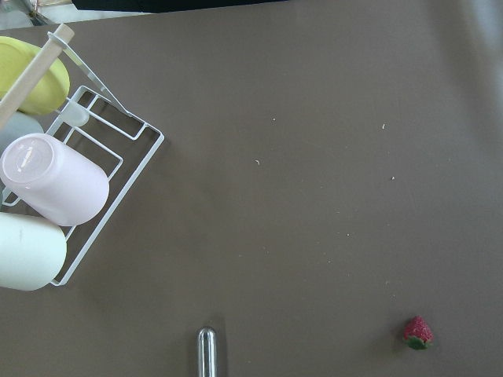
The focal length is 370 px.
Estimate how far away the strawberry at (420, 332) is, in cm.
44.9
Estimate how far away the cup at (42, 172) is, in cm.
33.0
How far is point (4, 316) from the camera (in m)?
0.441
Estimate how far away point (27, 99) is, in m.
0.372
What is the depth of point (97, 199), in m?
0.371
